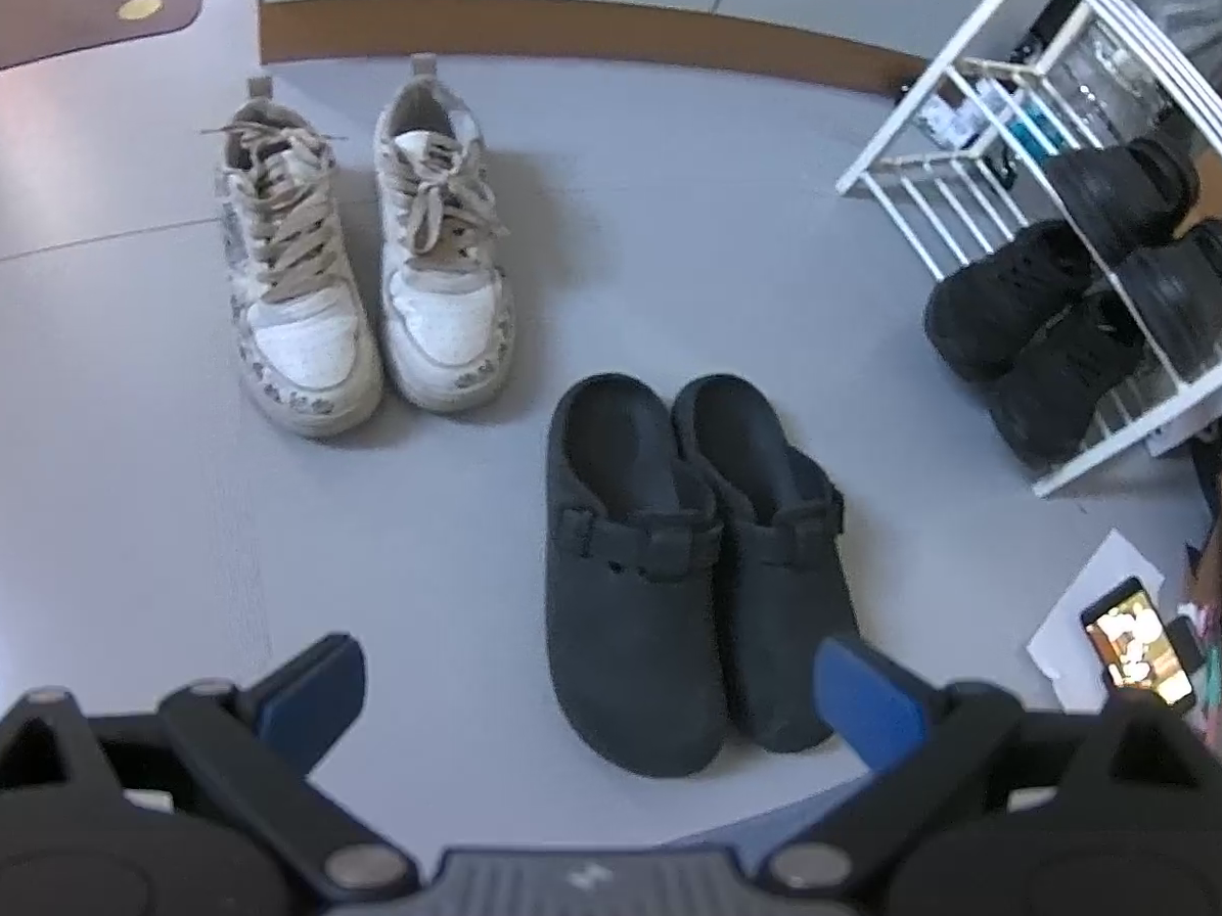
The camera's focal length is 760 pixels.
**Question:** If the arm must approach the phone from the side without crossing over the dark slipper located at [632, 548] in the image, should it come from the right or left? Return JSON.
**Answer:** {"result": "right"}

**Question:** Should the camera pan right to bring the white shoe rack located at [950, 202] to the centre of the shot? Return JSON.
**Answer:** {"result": "yes"}

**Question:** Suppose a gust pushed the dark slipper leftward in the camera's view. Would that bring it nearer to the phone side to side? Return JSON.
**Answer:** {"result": "no"}

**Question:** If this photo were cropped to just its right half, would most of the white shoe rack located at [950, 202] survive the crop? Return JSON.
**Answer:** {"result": "yes"}

